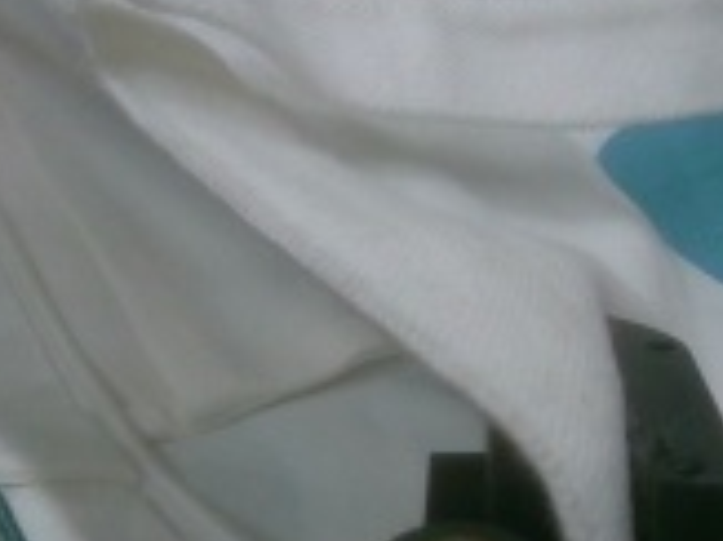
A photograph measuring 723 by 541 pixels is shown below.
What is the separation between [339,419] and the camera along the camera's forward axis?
0.596 feet

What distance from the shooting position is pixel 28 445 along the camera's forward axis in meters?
0.189

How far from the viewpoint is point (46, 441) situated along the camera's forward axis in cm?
19.0

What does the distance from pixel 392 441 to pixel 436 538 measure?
10.6cm

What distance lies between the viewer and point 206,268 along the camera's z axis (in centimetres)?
19.5

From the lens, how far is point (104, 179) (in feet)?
0.696

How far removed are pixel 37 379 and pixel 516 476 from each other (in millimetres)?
139

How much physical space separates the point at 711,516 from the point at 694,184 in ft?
0.503

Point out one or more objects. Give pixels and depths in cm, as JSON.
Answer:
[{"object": "handle strap", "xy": [592, 445], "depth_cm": 8.1}]

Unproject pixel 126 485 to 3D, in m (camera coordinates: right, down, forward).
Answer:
(-0.043, 0.040, 0.184)

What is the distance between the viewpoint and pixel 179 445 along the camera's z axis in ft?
0.613

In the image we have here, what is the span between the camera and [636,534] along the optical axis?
7.8 centimetres

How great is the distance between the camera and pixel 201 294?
19.5 cm

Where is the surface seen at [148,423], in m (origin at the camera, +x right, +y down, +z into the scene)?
(-0.040, 0.030, 0.190)

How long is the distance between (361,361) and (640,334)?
0.080 meters
